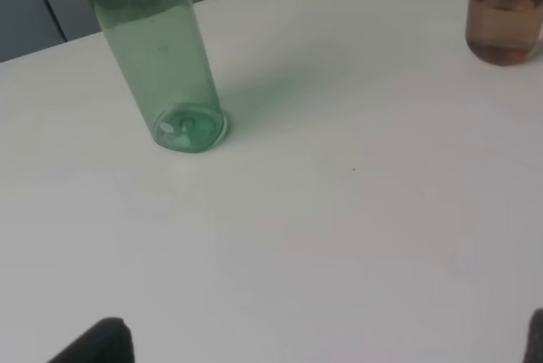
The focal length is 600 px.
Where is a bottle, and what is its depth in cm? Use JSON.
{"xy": [157, 49], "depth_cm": 41.5}
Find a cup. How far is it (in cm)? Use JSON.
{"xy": [508, 4], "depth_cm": 47.8}
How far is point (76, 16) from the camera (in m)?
0.72
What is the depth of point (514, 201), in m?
0.43
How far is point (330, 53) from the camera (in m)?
0.56
